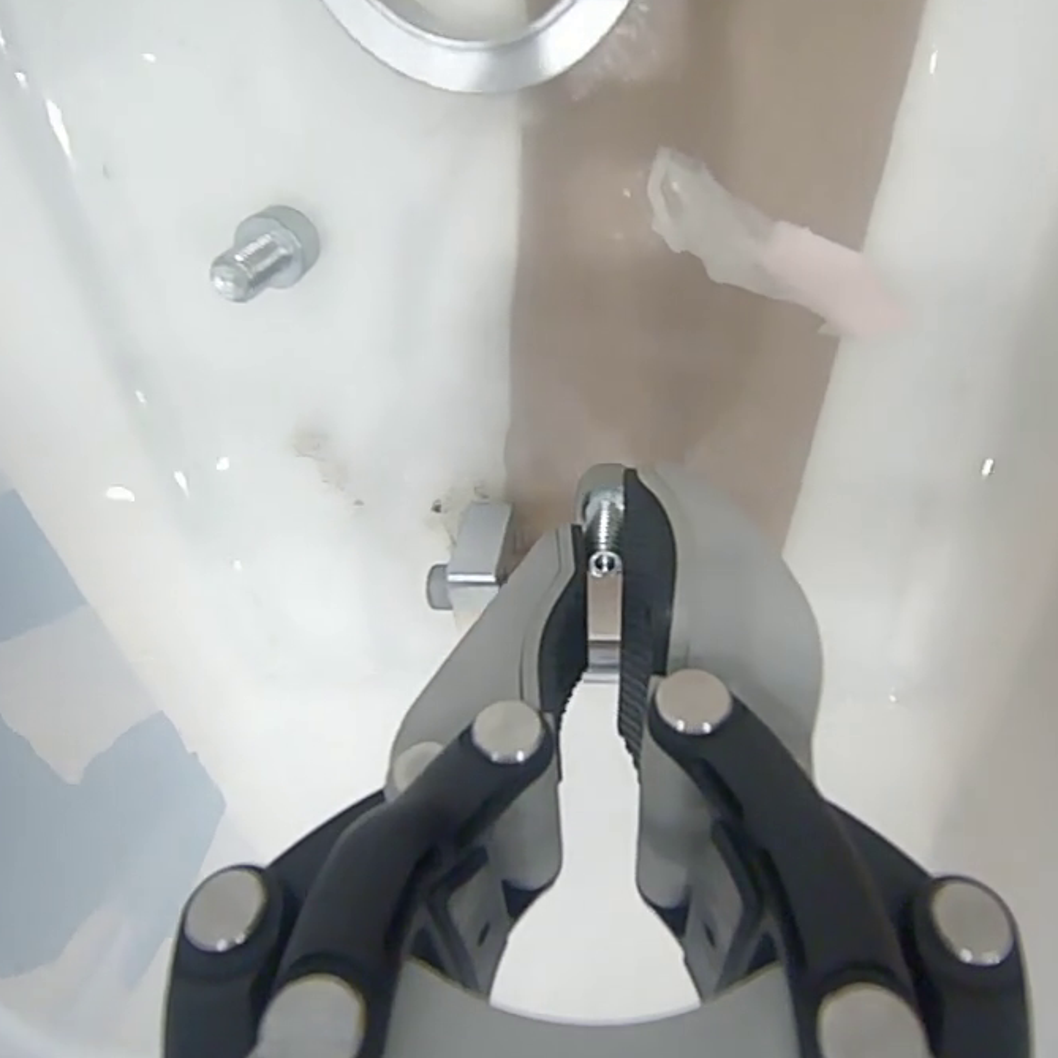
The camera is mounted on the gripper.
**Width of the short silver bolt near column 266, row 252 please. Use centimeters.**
1.3 cm

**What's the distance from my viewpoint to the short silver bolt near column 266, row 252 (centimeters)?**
12.5 cm

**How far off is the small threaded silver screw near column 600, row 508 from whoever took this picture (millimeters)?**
124 mm

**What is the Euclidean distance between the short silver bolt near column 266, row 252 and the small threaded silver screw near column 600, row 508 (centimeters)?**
7.0 cm

